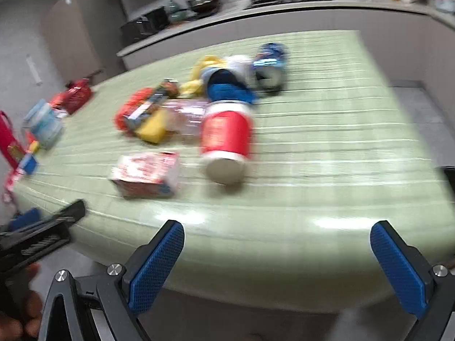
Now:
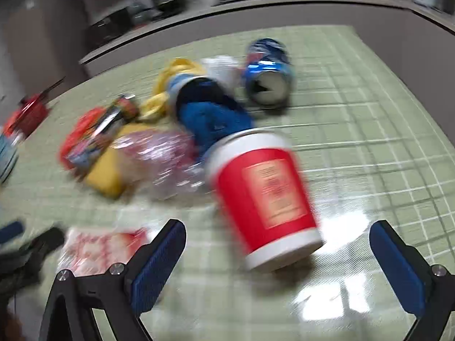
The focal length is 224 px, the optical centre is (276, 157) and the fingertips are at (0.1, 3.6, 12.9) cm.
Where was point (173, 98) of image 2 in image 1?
[204, 83]
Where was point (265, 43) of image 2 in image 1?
[270, 46]
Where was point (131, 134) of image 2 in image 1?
[175, 101]
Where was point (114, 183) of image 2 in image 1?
[158, 134]
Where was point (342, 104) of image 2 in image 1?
[323, 89]
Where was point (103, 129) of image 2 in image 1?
[153, 100]
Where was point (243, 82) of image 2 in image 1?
[254, 74]
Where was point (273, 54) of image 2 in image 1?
[275, 54]
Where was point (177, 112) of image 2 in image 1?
[207, 91]
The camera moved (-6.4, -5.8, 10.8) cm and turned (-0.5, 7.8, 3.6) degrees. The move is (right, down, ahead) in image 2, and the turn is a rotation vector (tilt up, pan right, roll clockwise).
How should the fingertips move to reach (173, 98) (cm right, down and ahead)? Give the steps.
Match in image 1: (204, 83)
Lens distortion: too large to triangulate
Estimated depth ≈ 21.9 cm
Right of the camera ≈ -11.3 cm
Down from the camera ≈ -6.4 cm
From the fingertips = (right, down, depth) − fingertips = (-11.3, -6.4, 21.9) − (0.1, 3.6, 12.9) = (-11.4, -10.0, 9.0) cm
Would closing now pinch that exact spot? no
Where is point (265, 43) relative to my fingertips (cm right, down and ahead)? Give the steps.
Match in image 1: (270, 46)
Lens distortion: noticeable, but triangulation still works here
Corrected for the turn = (270, 46) rotated by (0.5, -7.8, -3.6) degrees = (232, 43)
Disparity in x = 232 − 265 = -33 px
Pixels from centre = 232 − 276 = -44 px
Depth = (focal length × move right − pixels from centre × move ahead) ÷ disparity = (224 × (-6.4) − (-44) × 10.8) ÷ (-33) = (-1433.6 − (-475.2)) ÷ (-33) = -958.4 ÷ (-33) = 29.0 cm
Right of the camera ≈ -1.6 cm
Down from the camera ≈ -16.5 cm
From the fingertips = (right, down, depth) − fingertips = (-1.6, -16.5, 29.0) − (0.1, 3.6, 12.9) = (-1.7, -20.1, 16.1) cm
Would closing now pinch that exact spot? no
